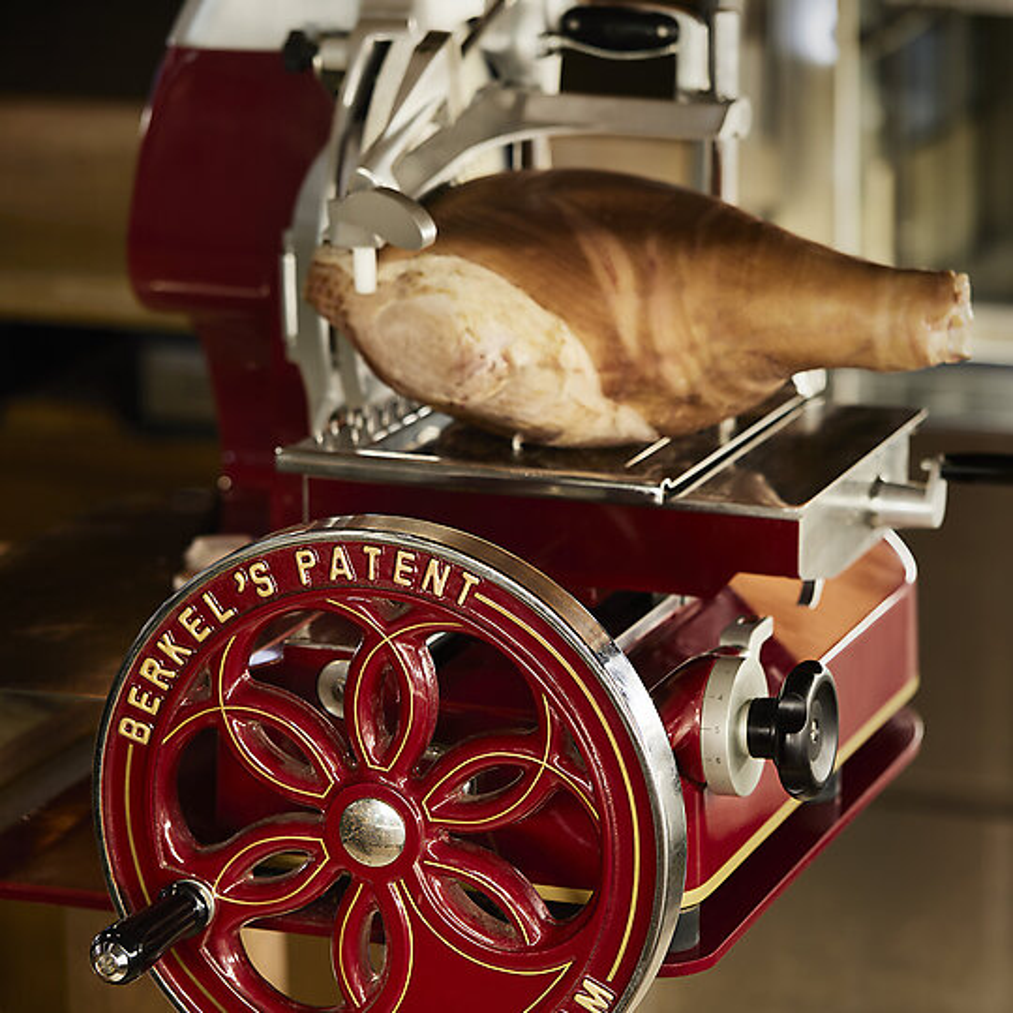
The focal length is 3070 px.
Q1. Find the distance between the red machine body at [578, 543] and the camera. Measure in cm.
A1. 186.6 centimetres

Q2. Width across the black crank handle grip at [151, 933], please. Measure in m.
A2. 0.028 metres

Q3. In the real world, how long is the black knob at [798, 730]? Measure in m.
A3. 0.074 metres

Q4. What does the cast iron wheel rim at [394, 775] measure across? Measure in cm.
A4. 32.8 centimetres

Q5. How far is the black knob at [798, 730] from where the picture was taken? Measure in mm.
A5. 1699 millimetres

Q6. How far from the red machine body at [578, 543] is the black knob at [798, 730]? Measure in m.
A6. 0.228 metres

